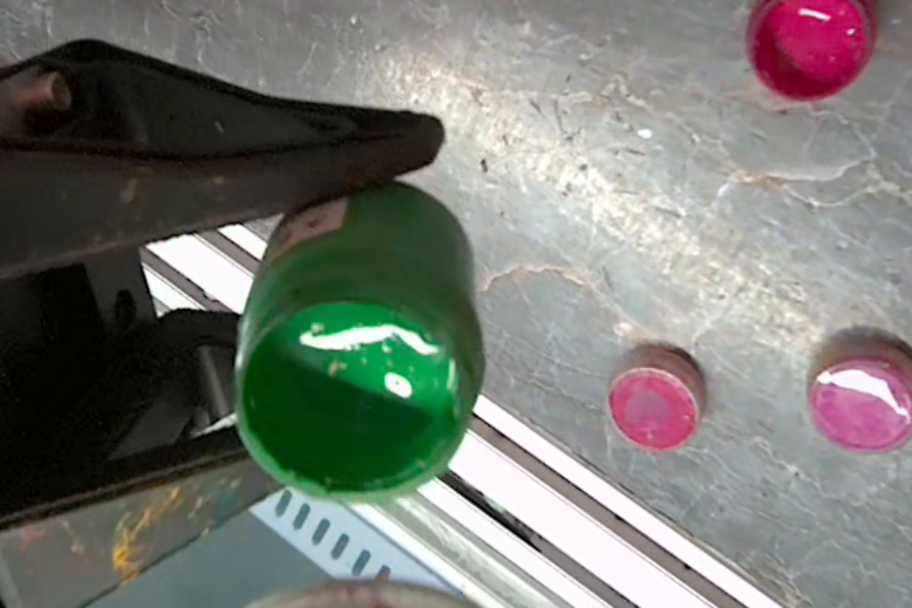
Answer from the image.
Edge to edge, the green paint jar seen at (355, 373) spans thirty millimetres.
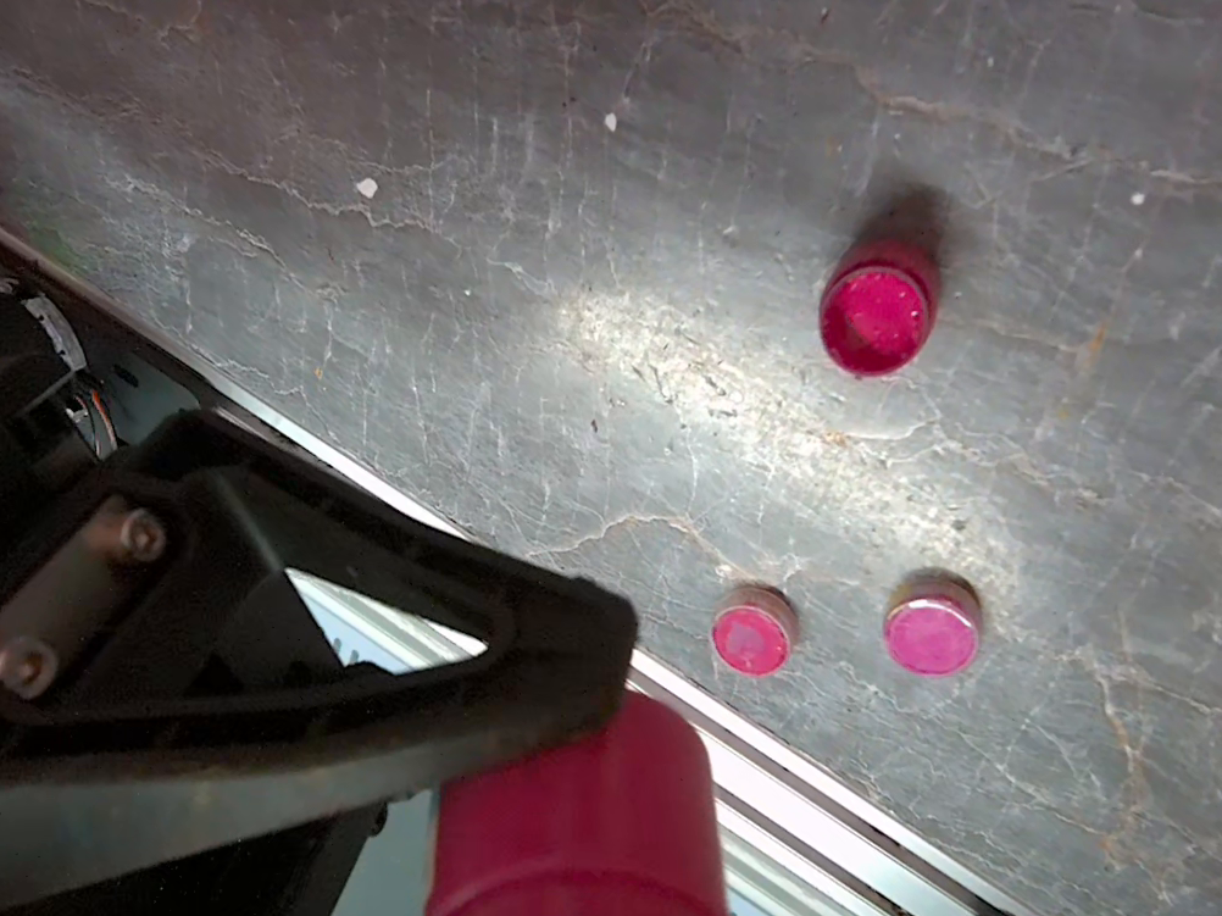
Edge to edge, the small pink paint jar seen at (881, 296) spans thirty-one millimetres.
